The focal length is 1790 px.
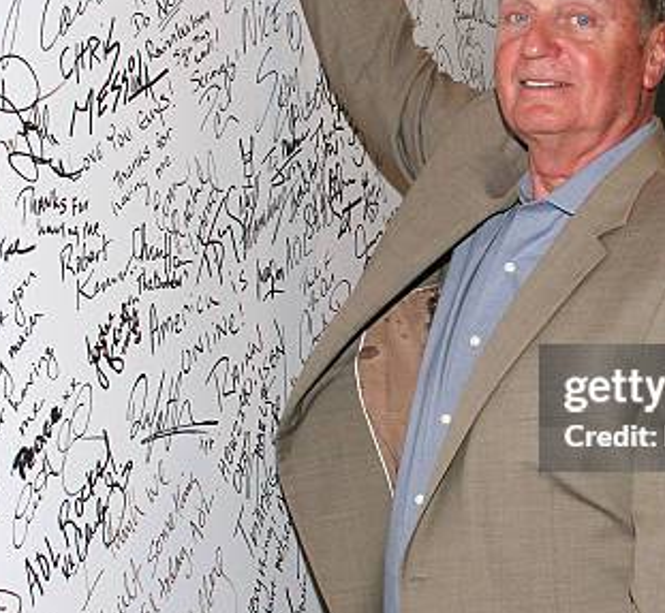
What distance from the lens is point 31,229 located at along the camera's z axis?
59.8 inches

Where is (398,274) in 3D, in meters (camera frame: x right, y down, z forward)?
(0.07, -0.03, 1.87)

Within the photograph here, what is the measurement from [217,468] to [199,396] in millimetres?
84

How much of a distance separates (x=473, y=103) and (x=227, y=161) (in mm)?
316

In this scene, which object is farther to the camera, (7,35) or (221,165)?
(221,165)

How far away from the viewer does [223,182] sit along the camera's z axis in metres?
1.84

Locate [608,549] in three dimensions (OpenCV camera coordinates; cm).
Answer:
(26, 23, 169)

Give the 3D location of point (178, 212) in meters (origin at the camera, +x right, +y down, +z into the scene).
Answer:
(-0.15, -0.09, 1.75)

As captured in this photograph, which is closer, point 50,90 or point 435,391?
point 50,90

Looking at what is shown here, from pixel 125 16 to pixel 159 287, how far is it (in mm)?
260

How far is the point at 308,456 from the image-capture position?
1910 mm

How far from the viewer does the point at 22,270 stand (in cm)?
151

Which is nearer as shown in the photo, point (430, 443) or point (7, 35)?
point (7, 35)

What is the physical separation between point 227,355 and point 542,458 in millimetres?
358

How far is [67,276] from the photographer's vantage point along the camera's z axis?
1.57 m

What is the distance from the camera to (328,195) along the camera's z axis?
2.09m

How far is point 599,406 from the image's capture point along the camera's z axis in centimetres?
165

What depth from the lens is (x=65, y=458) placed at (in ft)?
5.14

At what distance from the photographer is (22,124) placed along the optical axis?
1507mm

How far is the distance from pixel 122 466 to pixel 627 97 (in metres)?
0.64

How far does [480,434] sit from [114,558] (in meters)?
0.36
